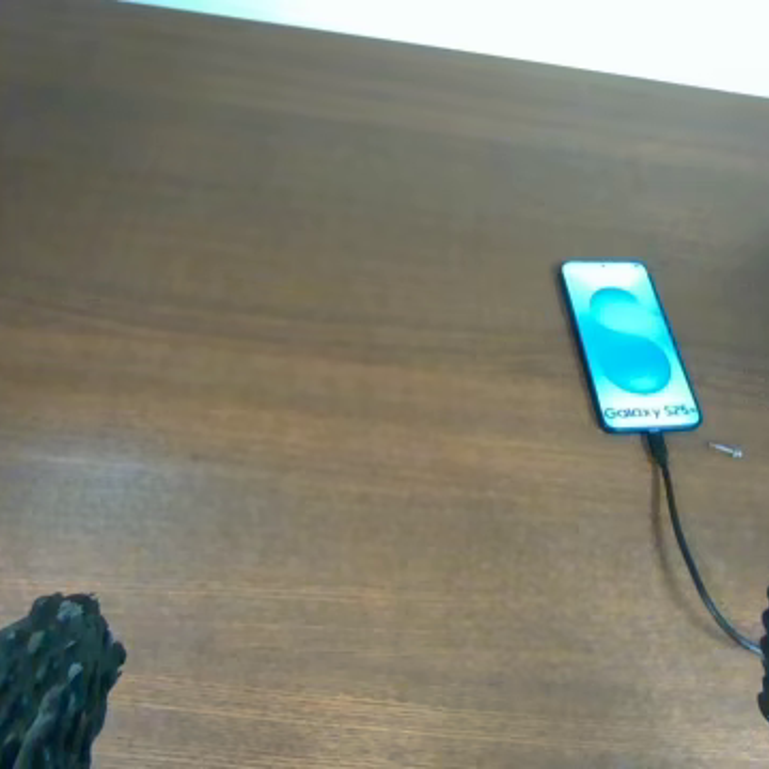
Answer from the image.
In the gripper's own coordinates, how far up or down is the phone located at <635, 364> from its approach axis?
down by 13.8 cm
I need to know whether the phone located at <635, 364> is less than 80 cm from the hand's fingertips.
yes
